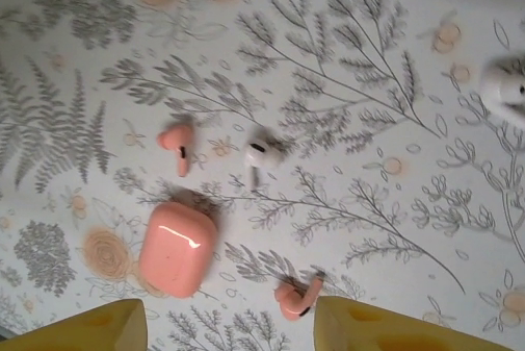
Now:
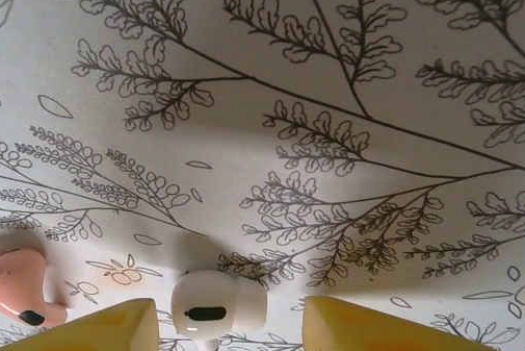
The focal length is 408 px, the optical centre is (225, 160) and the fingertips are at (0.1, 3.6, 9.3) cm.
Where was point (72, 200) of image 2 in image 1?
[215, 105]
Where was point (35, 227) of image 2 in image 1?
[194, 119]
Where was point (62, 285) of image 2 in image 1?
[191, 156]
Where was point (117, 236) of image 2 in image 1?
[227, 125]
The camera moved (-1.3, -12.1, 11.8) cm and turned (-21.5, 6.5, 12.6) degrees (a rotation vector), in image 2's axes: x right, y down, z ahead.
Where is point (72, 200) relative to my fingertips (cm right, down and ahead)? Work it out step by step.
Match in image 1: (215, 105)
Lens distortion: small
Corrected for the turn = (215, 105) rotated by (21.5, -6.5, -12.6) degrees = (132, -58)
Shift in y = -58 − 200 = -258 px
Pixels from centre = -58 − 160 = -218 px
Depth = (focal length × move down − pixels from centre × move ahead) ÷ shift = (408 × (-12.1) − (-218) × 11.8) ÷ (-258) = (-4936.8 − (-2572.4)) ÷ (-258) = -2364.4 ÷ (-258) = 9.2 cm
Right of the camera = (x − centre x) × depth ÷ focal length = (72 − 225) × 9.2 ÷ 408 = -3.4 cm
Down from the camera = (y − centre y) × depth ÷ focal length = (200 − 160) × 9.2 ÷ 408 = 0.9 cm
Offset = (right, down, depth) − fingertips = (-3.4, 0.9, 9.2) − (0.1, 3.6, 9.3) = (-3.5, -2.7, -0.1) cm
Between the fingers? no
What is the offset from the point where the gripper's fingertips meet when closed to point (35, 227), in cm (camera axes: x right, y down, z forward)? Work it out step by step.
Match in image 1: (194, 119)
Lens distortion: small
Corrected for the turn = (194, 119) rotated by (21.5, -6.5, -12.6) degrees = (112, -36)
Shift in y = -36 − 227 = -263 px
Pixels from centre = -36 − 160 = -196 px
Depth = (focal length × move down − pixels from centre × move ahead) ÷ shift = (408 × (-12.1) − (-196) × 11.8) ÷ (-263) = (-4936.8 − (-2312.8)) ÷ (-263) = -2624 ÷ (-263) = 10.0 cm
Right of the camera = (x − centre x) × depth ÷ focal length = (35 − 225) × 10.0 ÷ 408 = -4.7 cm
Down from the camera = (y − centre y) × depth ÷ focal length = (227 − 160) × 10.0 ÷ 408 = 1.6 cm
Offset = (right, down, depth) − fingertips = (-4.7, 1.6, 10.0) − (0.1, 3.6, 9.3) = (-4.8, -2.0, 0.7) cm
Between the fingers? maybe
